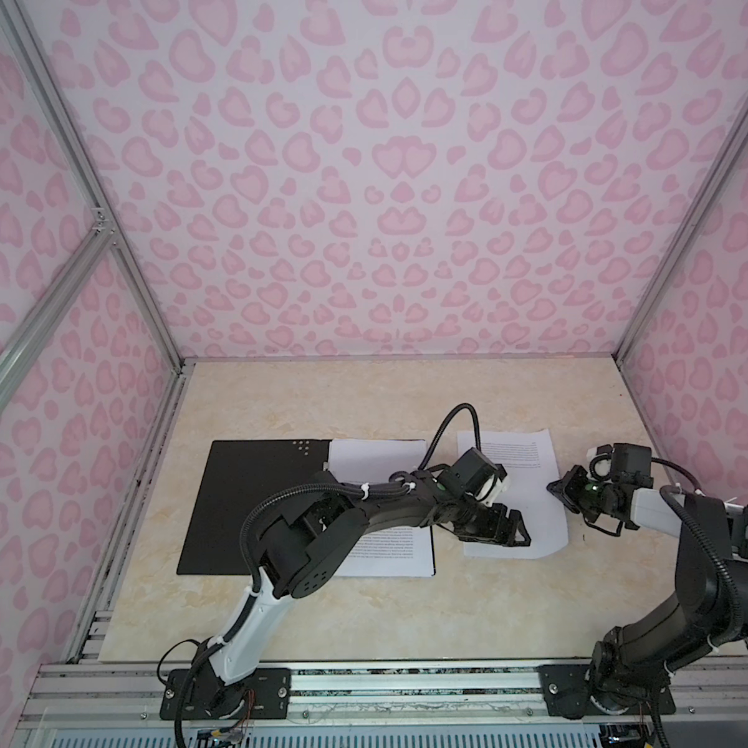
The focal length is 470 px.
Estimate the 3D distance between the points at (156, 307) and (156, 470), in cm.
39.1
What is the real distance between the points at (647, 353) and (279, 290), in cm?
92.7
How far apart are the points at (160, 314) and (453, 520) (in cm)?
85.3
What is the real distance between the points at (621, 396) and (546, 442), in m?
0.268
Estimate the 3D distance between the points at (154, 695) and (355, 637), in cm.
33.9
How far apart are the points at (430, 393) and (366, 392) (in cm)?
15.9
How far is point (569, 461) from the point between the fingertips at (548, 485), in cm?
9.4
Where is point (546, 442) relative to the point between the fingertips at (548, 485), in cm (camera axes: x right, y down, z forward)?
2.2, -8.4, 7.4
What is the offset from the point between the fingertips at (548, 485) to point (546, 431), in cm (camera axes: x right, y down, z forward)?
2.9, -10.7, 8.9
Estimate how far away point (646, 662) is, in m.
0.608
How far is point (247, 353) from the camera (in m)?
1.258
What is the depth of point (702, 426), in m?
0.986
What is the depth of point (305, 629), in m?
0.820
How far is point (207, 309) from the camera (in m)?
1.150
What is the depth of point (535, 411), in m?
1.131
